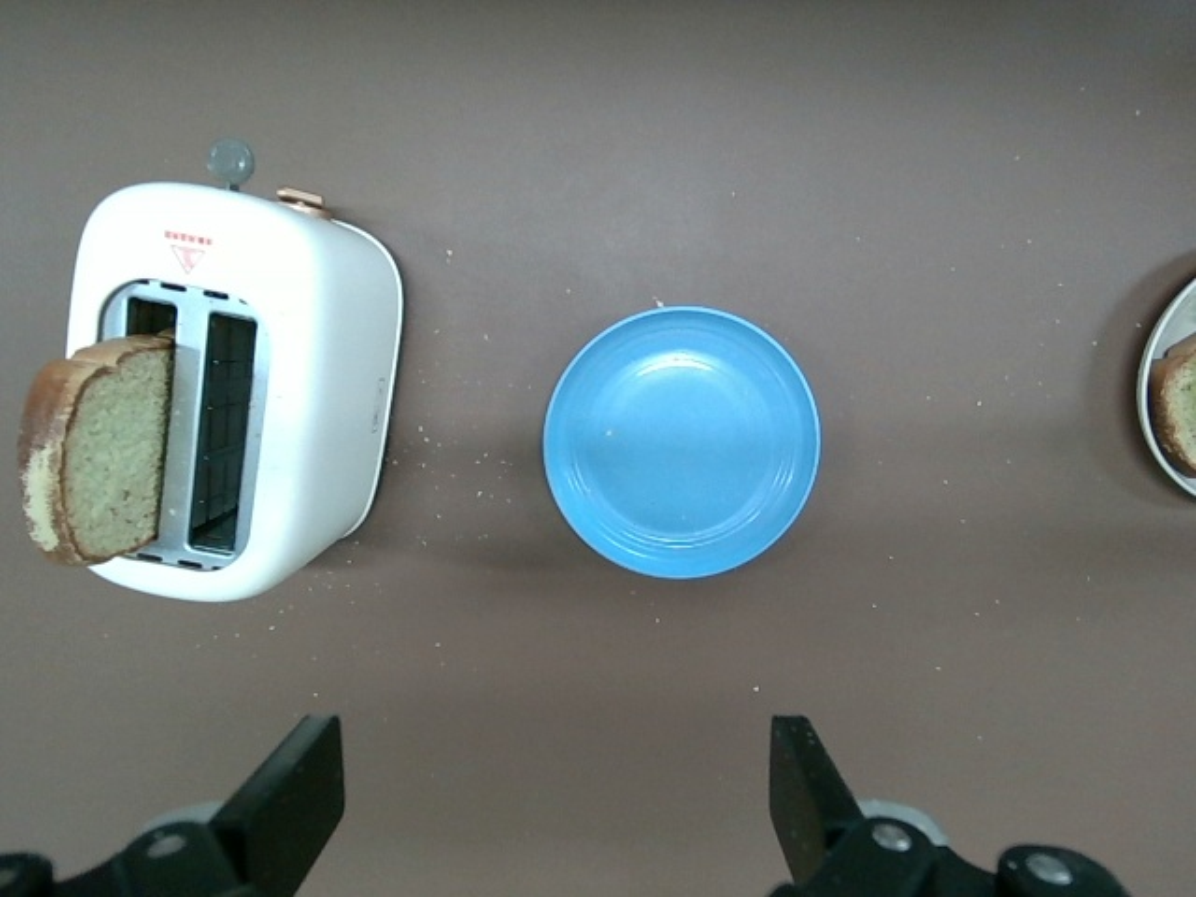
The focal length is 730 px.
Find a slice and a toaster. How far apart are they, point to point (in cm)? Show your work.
Slice: at (98, 406), depth ≈ 32.3 cm
Toaster: at (275, 294), depth ≈ 36.4 cm
Gap across the image ≈ 8.6 cm
Depth gap = 36.4 - 32.3 = 4.1 cm
Straight-line distance = sqrt(gap across the image^2 + depth gap^2) = sqrt(8.6^2 + 4.1^2) = 9.5 cm
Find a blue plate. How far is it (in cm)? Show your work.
Pixel: (683, 438)
Edge pixels: (544, 442), (819, 442)
Size in pixels = 819 - 544 = 275 px
True size ≈ 19.7 cm
Depth = focal length * true size / size in pixels = 730 * 19.7 / 275 = 52.3 cm
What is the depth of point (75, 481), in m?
0.318
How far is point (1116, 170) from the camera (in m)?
0.512
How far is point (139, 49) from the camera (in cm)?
48.9
